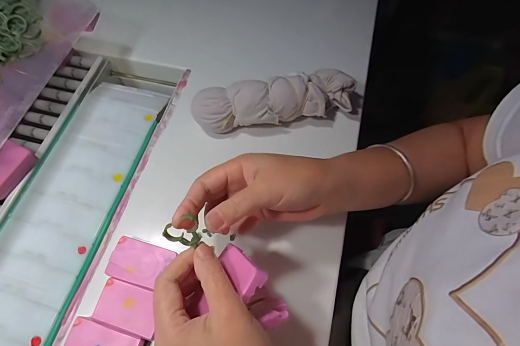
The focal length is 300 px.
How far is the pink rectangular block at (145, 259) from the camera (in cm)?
32.2
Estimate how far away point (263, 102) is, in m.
0.356
